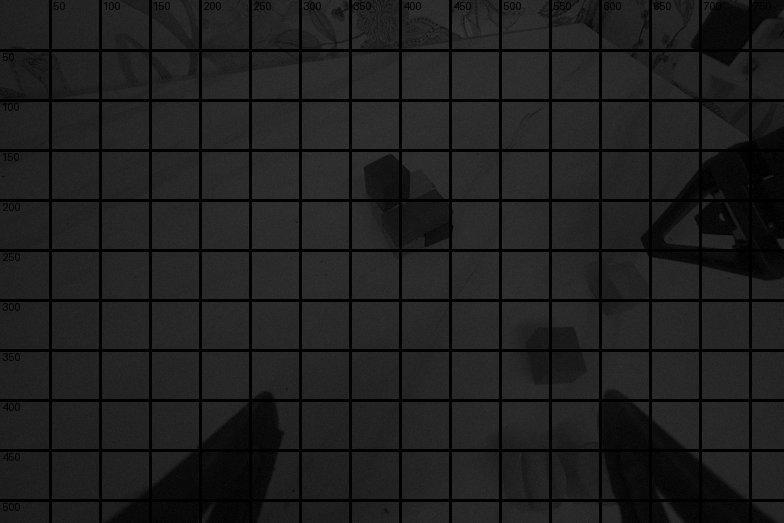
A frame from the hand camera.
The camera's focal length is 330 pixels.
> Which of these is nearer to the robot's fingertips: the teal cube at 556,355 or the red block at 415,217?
teal cube
